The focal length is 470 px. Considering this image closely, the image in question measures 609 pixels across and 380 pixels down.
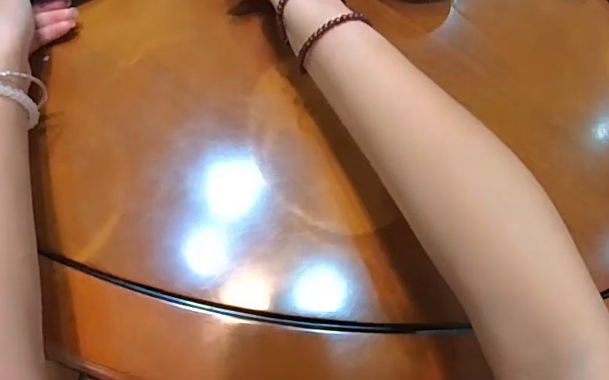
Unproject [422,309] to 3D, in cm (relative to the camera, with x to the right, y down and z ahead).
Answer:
(7.6, 7.2, 28.3)

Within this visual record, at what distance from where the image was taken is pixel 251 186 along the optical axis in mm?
294

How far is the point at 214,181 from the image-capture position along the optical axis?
0.291 metres

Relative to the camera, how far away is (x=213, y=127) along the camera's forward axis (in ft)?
0.991

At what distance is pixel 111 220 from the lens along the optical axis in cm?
27.9

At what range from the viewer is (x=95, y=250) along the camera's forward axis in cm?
27.3

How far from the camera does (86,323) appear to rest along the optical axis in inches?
10.22

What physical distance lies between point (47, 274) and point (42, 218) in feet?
0.125

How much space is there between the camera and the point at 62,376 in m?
0.306

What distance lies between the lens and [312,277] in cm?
28.2

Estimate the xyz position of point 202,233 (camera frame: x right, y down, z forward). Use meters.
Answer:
(-0.062, 0.026, 0.281)

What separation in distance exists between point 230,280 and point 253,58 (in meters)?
0.154

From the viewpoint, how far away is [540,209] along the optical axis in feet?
0.586

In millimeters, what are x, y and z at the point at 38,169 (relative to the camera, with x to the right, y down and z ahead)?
(-179, -16, 284)
